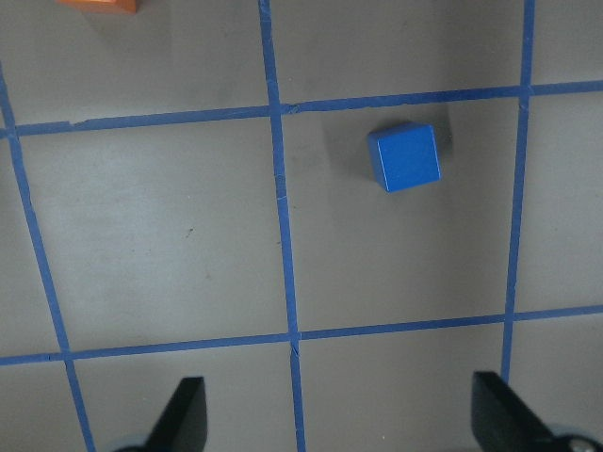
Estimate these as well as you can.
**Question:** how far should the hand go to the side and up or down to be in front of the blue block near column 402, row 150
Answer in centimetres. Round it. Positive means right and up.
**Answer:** 7, 10

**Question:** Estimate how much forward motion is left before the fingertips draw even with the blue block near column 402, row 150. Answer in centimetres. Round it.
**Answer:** 23

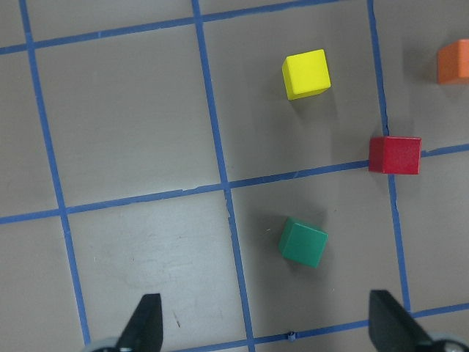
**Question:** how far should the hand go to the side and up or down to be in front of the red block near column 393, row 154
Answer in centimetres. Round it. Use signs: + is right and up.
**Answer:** 19, 5

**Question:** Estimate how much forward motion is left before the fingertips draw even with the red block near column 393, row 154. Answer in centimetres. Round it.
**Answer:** 30

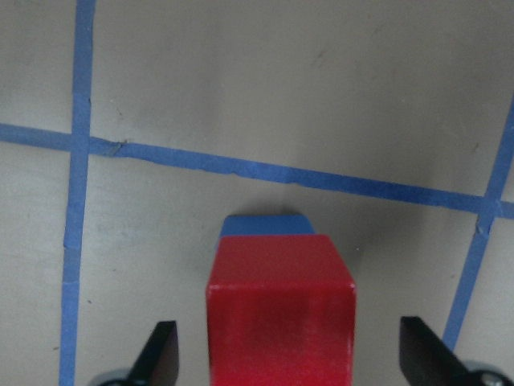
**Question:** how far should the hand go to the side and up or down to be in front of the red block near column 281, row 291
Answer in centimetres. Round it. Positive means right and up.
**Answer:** 0, 3

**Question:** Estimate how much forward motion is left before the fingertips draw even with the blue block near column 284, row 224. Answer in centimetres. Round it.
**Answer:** 4

